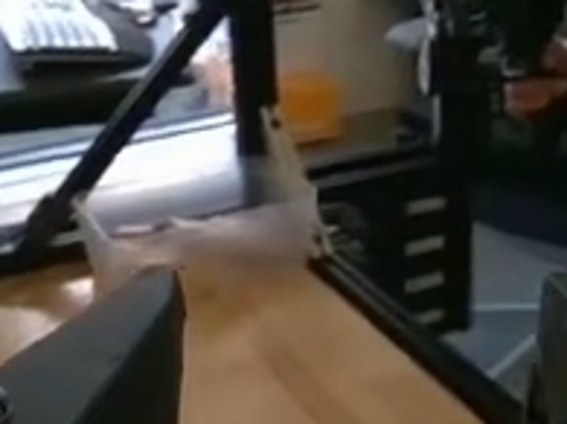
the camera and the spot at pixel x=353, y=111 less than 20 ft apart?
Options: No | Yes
Yes
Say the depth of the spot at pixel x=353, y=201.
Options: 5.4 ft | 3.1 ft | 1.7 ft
3.1 ft
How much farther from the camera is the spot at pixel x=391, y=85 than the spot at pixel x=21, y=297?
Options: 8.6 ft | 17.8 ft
8.6 ft
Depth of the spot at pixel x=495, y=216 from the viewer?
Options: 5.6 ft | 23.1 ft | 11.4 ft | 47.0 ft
5.6 ft
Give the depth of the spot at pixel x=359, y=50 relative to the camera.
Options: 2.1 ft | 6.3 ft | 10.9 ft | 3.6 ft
10.9 ft
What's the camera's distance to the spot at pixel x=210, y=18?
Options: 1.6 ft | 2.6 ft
2.6 ft
